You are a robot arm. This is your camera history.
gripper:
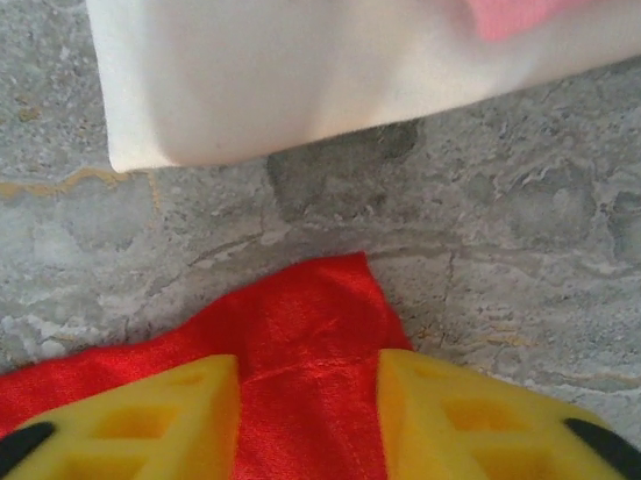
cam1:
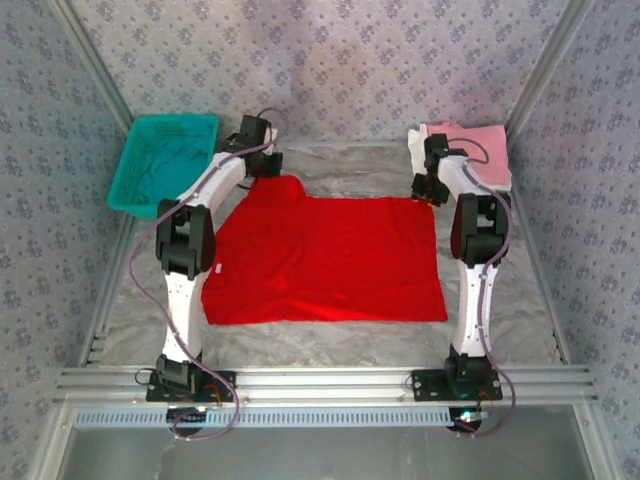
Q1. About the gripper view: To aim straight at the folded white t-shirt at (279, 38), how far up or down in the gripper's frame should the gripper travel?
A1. Just 65 millimeters up.

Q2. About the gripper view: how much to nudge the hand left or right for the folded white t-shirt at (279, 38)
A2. That's 4 millimeters to the left.

